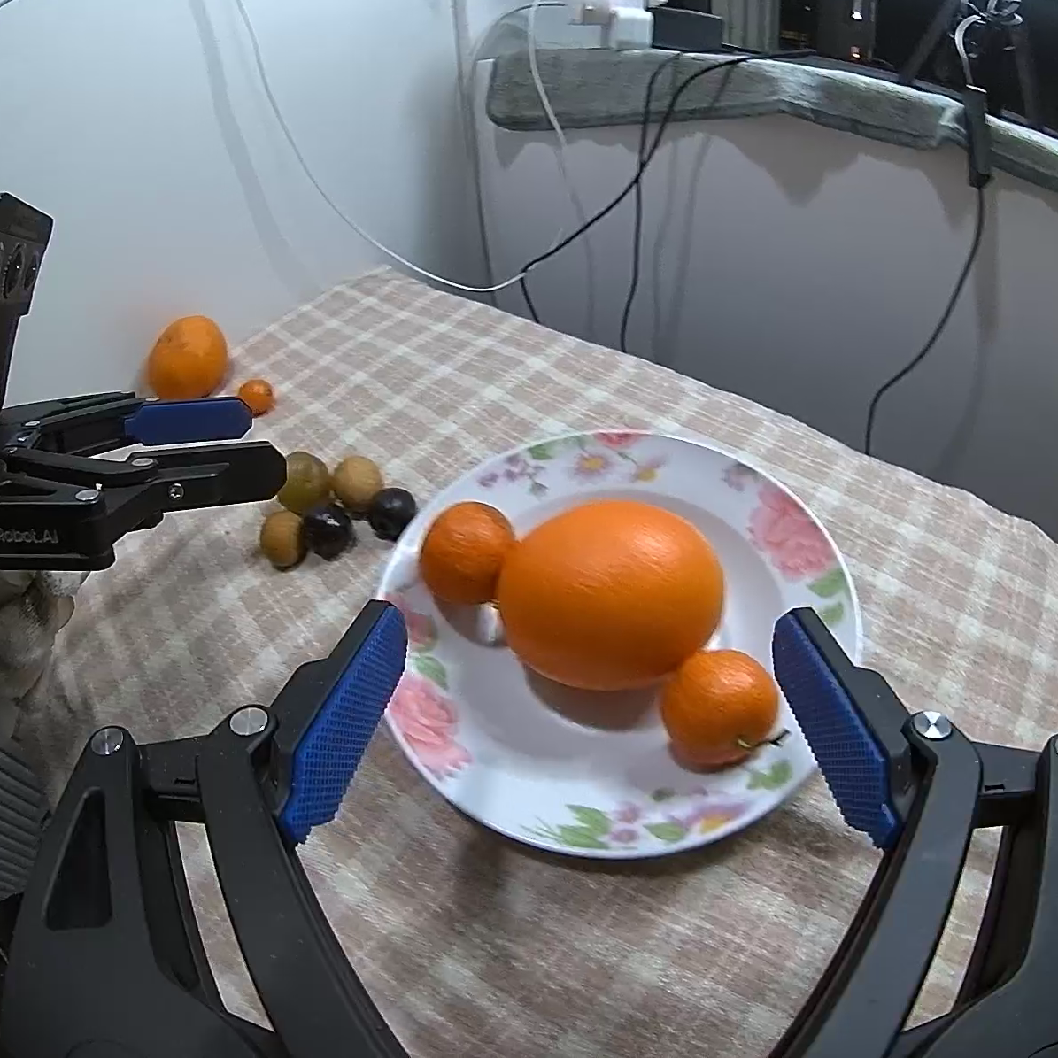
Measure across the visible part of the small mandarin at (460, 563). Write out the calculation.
Physical span ~ 4.0 cm
Edge pixels: (445, 606), (483, 503)
Span in pixels = sqrt((483 - 445)**2 + (606 - 503)**2) = 110 px
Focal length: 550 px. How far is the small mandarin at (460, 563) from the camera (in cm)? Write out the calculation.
Distance = focal length * physical span / span in pixels = 550 * 4.0 / 110 = 20.0 cm
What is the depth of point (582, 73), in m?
0.390
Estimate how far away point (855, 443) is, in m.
0.452
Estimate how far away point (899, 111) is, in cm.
26.1
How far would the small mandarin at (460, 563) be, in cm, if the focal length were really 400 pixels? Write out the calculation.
Distance = focal length * physical span / span in pixels = 400 * 4.0 / 110 = 14.5 cm
